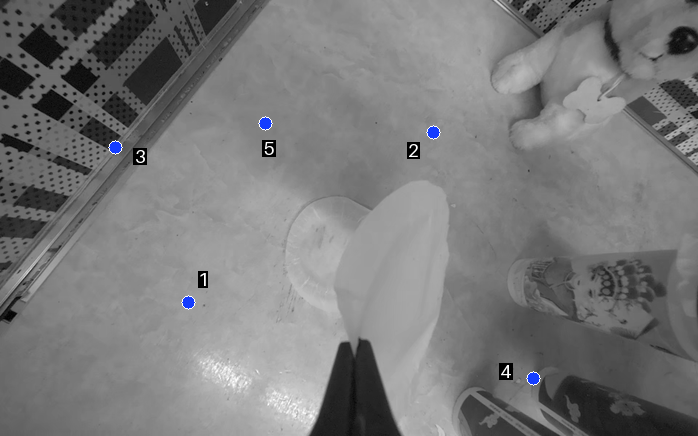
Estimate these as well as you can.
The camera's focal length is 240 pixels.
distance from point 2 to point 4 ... 32.6 cm
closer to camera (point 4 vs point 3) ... Point 3
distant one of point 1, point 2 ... Point 2
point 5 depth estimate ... 27.9 cm
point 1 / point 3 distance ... 18.5 cm
